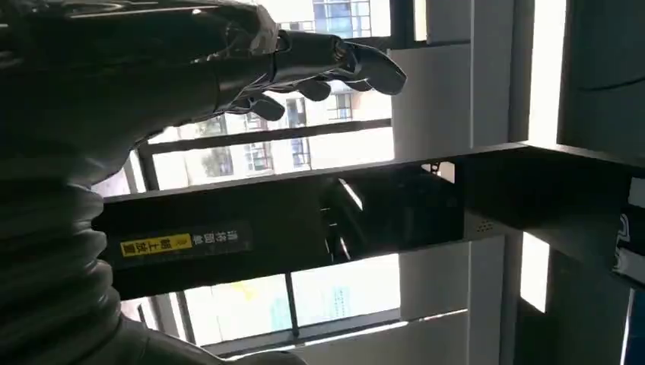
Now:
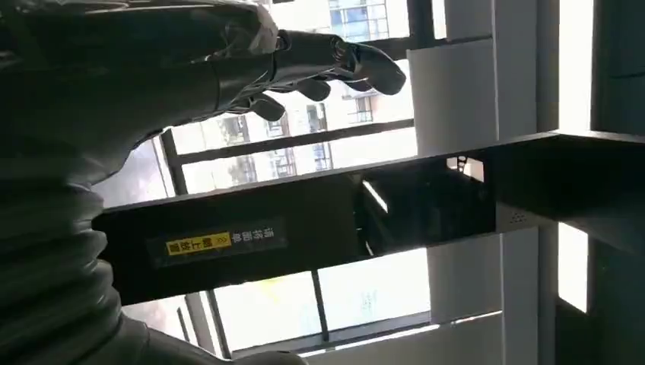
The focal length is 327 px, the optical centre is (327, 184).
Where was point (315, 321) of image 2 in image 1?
[286, 317]
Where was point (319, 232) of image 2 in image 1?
[287, 235]
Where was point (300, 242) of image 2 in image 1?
[267, 244]
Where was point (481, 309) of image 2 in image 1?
[448, 307]
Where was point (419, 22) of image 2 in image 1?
[401, 22]
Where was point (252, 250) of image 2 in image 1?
[214, 253]
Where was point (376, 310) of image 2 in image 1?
[347, 307]
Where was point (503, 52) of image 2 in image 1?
[480, 58]
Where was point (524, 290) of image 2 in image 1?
[489, 290]
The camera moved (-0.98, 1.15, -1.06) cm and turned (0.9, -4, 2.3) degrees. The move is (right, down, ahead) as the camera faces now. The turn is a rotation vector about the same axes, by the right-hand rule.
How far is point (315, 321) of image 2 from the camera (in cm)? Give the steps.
In image 1: (286, 317)
Lens distortion: small
With the camera's turn undone = (286, 317) rotated by (-0.9, 4, -2.3) degrees = (314, 323)
Parallax in y = 323 - 321 = 2 px, too small to triangulate
Depth ≈ 280.3 cm
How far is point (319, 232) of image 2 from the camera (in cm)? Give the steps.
In image 1: (287, 235)
Lens distortion: small
With the camera's turn undone = (287, 235) rotated by (-0.9, 4, -2.3) degrees = (312, 241)
Parallax in y = 241 - 232 = 9 px, too small to triangulate
Depth ≈ 48.4 cm
